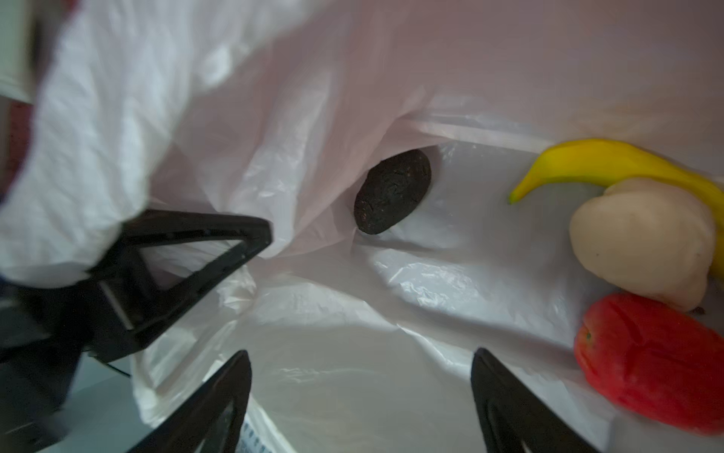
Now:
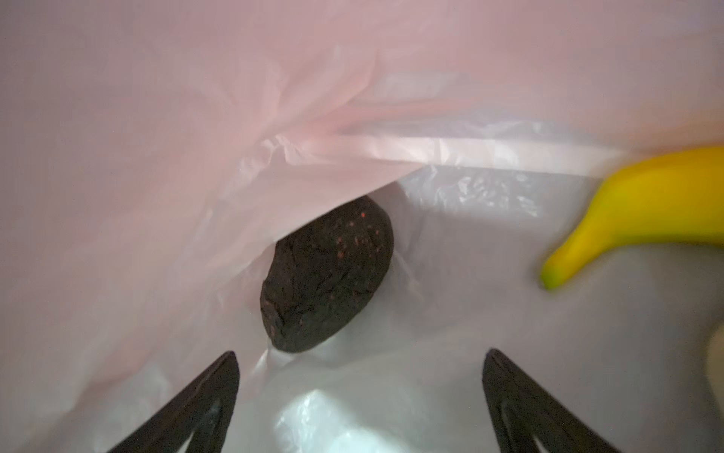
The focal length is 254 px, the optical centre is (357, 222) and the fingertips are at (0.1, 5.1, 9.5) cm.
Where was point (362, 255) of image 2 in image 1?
[418, 177]
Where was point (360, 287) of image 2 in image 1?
[414, 196]
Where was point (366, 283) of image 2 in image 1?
[417, 194]
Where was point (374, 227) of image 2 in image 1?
[425, 165]
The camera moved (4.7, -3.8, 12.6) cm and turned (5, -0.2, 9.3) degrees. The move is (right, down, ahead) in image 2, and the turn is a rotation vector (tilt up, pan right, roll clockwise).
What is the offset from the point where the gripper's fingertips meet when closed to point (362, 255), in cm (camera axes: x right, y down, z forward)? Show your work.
In image 1: (418, 177)
Lens distortion: small, but non-square pixels can throw off triangulation
Depth by eye ~ 13.8 cm
Right of the camera = (x - centre x) * depth / focal length = (362 - 357) * 13.8 / 254 = 0.3 cm
Down from the camera = (y - centre y) * depth / focal length = (255 - 222) * 13.8 / 254 = 1.8 cm
Offset = (right, down, depth) - fingertips = (0.3, 1.8, 13.8) - (0.1, 5.1, 9.5) = (0.2, -3.3, 4.3) cm
Would the fingertips close on that exact spot? no
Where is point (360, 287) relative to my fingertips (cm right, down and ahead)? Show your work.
In image 1: (414, 196)
Lens distortion: small, but non-square pixels can throw off triangulation
Depth by eye ~ 14.1 cm
Right of the camera ~ 0.2 cm
Down from the camera ~ 3.4 cm
Offset = (right, down, depth) - fingertips = (0.2, 3.4, 14.1) - (0.1, 5.1, 9.5) = (0.1, -1.7, 4.6) cm
Would the fingertips close on that exact spot? no
